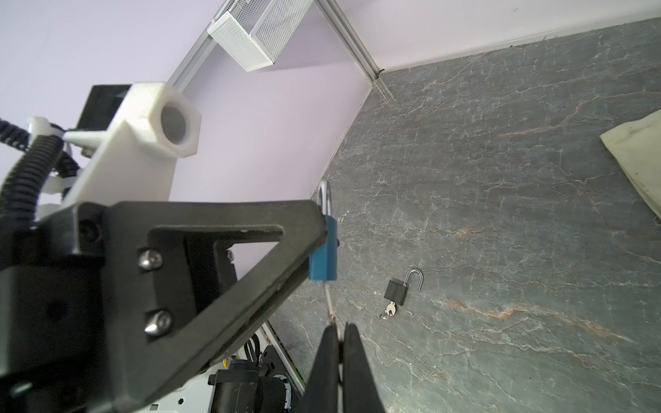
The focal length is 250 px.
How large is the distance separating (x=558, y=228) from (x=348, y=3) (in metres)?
0.663

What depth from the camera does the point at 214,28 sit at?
47.7cm

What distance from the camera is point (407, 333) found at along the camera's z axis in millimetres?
369

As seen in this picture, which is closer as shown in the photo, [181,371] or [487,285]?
[181,371]

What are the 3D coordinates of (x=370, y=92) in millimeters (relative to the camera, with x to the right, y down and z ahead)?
(122, -323, 729)

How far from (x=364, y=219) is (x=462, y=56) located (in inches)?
16.17

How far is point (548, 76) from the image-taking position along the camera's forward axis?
385mm

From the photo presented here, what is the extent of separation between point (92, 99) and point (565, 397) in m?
0.441

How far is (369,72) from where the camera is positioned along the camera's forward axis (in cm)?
76.1

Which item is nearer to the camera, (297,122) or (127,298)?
(127,298)

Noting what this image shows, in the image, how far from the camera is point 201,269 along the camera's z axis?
123 millimetres

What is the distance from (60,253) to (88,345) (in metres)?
0.029

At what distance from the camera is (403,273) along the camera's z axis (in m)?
0.413

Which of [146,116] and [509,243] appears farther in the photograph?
[509,243]

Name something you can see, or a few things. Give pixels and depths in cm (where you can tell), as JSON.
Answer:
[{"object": "black-lock key", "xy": [390, 311], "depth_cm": 39.9}, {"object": "black padlock", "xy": [398, 291], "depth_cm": 40.0}, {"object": "gripped key", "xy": [328, 301]}]

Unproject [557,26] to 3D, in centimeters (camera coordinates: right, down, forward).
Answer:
(39.9, -29.6, 40.8)

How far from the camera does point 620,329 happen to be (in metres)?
0.235

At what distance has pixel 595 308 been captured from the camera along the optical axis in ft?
0.826
